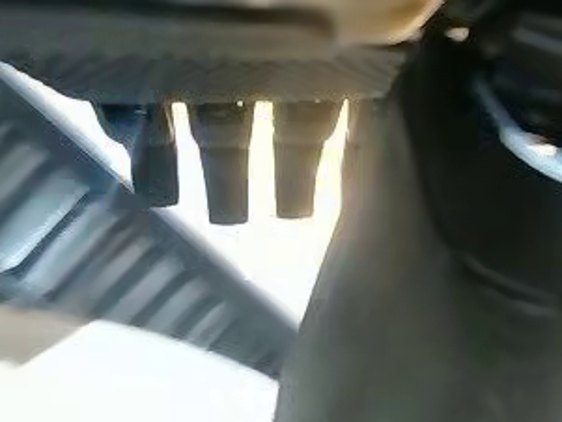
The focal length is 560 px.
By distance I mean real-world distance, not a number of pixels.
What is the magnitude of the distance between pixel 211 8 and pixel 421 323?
0.123 ft

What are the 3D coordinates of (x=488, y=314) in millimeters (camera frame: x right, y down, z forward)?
(19, 10, 51)

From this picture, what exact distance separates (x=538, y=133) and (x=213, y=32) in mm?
35

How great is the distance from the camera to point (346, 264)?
0.061m

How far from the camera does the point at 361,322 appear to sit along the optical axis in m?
0.060

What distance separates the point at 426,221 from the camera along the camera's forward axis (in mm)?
52

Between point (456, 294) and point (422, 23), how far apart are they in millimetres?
28

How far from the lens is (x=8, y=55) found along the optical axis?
7.1cm

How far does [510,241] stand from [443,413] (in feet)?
0.068

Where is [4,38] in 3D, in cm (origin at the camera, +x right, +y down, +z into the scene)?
(-3.1, -1.9, 6.7)

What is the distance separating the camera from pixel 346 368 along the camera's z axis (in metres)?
0.062

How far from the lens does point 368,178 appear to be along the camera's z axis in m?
0.059

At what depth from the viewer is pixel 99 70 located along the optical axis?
7.6cm

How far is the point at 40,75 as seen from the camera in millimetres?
77

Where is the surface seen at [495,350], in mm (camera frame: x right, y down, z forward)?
(20, 13, 52)

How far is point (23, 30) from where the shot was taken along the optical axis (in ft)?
0.214
